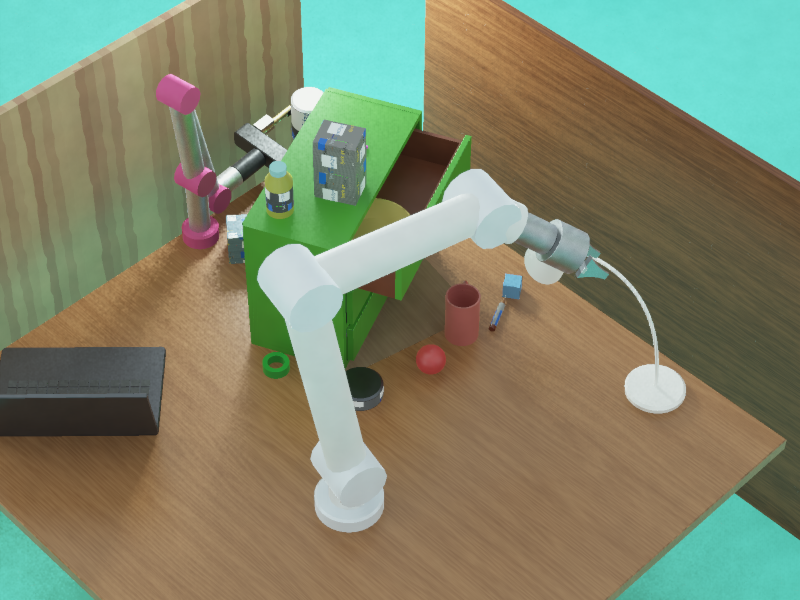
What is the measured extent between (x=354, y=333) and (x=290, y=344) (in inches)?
5.29

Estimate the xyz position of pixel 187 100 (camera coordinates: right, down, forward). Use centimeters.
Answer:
(-39.2, -36.8, 358.3)

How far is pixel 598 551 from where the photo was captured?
133.09 inches

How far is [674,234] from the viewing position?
391.3 centimetres

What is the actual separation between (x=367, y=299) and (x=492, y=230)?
472mm

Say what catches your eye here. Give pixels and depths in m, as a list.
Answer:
- box (339, 162): 3.447 m
- mug (462, 314): 3.642 m

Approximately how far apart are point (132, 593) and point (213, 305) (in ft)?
2.229

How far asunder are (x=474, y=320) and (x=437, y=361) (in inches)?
4.48

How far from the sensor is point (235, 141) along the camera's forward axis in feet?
13.114

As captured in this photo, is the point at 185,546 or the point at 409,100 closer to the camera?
the point at 185,546

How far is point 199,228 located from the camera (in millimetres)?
3855

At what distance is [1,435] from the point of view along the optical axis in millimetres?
3544

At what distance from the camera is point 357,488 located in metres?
3.329

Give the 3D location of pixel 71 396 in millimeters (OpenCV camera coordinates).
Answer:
(-569, 167, 3369)

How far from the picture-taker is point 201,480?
3.482 meters

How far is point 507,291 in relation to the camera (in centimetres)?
378.1

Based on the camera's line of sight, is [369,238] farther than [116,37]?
No
